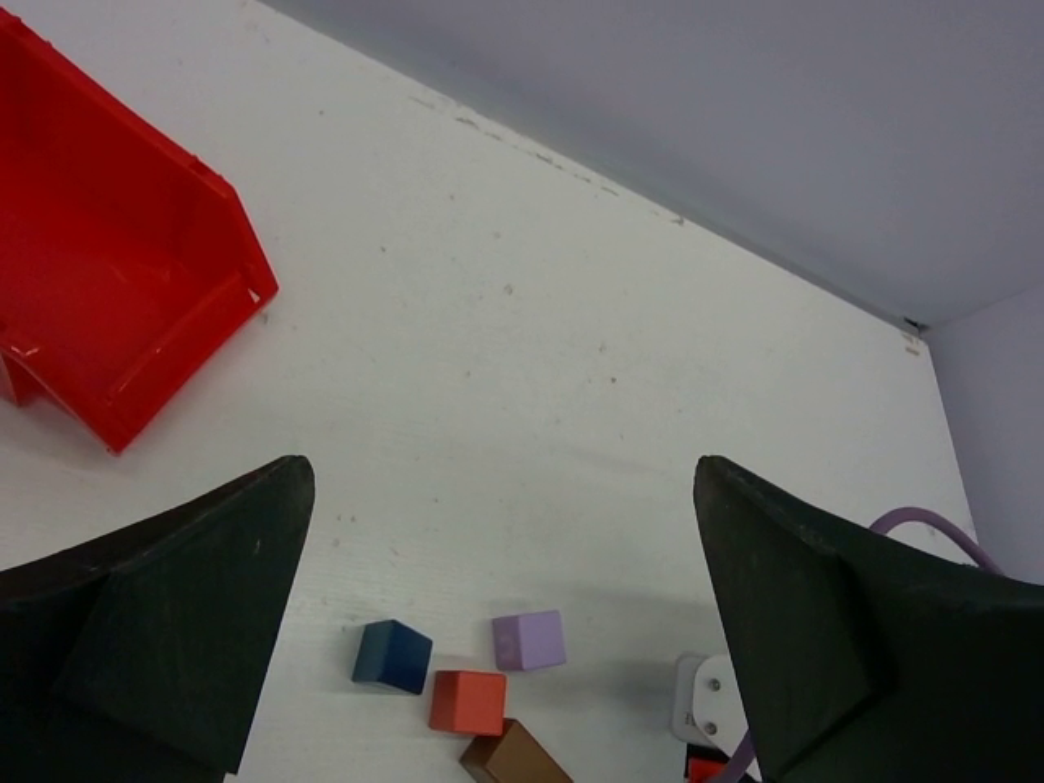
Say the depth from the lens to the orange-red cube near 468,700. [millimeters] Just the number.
325
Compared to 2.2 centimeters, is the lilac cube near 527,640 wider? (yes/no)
yes
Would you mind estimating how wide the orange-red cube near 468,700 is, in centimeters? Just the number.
4
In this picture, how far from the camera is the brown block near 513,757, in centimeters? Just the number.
33
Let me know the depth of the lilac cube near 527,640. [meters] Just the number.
0.36
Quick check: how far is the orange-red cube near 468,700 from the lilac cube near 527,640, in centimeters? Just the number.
5
